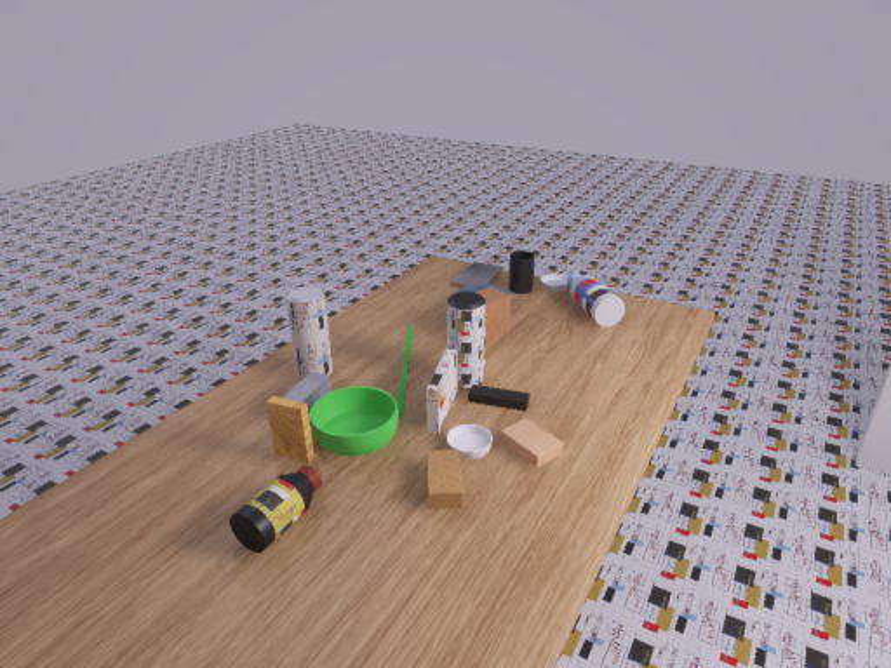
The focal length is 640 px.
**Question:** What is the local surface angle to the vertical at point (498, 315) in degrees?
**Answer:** 0

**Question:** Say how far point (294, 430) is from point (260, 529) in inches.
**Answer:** 6.0

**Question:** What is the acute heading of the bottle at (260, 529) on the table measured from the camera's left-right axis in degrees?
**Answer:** 60

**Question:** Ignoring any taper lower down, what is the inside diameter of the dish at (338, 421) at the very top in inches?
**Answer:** 4.1

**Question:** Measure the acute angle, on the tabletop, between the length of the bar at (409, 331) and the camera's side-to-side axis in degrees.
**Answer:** 89

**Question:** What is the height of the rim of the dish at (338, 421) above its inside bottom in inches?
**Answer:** 1.3

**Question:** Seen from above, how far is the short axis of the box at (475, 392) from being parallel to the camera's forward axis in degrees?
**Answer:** 17

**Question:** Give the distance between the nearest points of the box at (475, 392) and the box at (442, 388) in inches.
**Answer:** 0.8

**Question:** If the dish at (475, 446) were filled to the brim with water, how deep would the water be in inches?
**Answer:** 0.5

